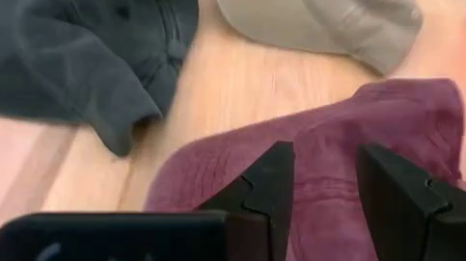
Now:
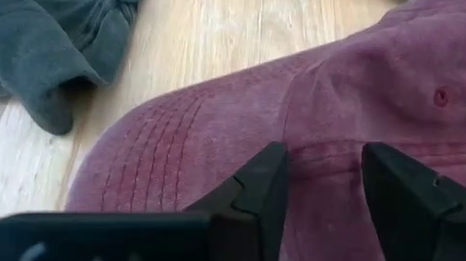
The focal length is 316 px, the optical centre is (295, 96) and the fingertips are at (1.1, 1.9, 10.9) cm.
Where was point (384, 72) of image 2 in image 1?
[359, 134]
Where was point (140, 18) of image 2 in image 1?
[183, 72]
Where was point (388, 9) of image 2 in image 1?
[365, 82]
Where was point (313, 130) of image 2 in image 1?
[311, 171]
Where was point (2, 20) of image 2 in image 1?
[101, 71]
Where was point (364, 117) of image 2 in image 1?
[345, 164]
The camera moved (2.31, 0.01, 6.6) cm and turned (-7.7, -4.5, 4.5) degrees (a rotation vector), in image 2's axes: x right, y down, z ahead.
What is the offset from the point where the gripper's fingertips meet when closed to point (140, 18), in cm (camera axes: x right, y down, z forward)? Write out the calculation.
Match in image 1: (183, 72)
Lens distortion: small
Without the rotation = (183, 72) rotated by (7.7, 4.5, -4.5) degrees = (205, 38)
Disparity in x = 205 - 140 = 65 px
Pixels from centre = 205 - 295 = -90 px
Depth = (focal length * move right - pixels from centre * move ahead) / disparity = (316 * 2.31 - (-90) * 6.6) / 65 = (729.96 - (-594)) / 65 = 1323.96 / 65 = 20.4 cm
Right of the camera ~ -10.1 cm
Down from the camera ~ -5.1 cm
From the fingertips = (right, down, depth) - fingertips = (-10.1, -5.1, 20.4) - (1.1, 1.9, 10.9) = (-11.2, -7.0, 9.5) cm
Between the fingers? no
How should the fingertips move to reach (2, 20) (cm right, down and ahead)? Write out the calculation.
Match in image 1: (101, 71)
Lens distortion: small
Without the rotation = (101, 71) rotated by (7.7, 4.5, -4.5) degrees = (128, 44)
Disparity in x = 128 - 2 = 126 px
Pixels from centre = 128 - 295 = -167 px
Depth = (focal length * move right - pixels from centre * move ahead) / disparity = (316 * 2.31 - (-167) * 6.6) / 126 = (729.96 - (-1102.2)) / 126 = 1832.16 / 126 = 14.5 cm
Right of the camera ~ -13.6 cm
Down from the camera ~ -3.5 cm
From the fingertips = (right, down, depth) - fingertips = (-13.6, -3.5, 14.5) - (1.1, 1.9, 10.9) = (-14.7, -5.4, 3.6) cm
Between the fingers? no
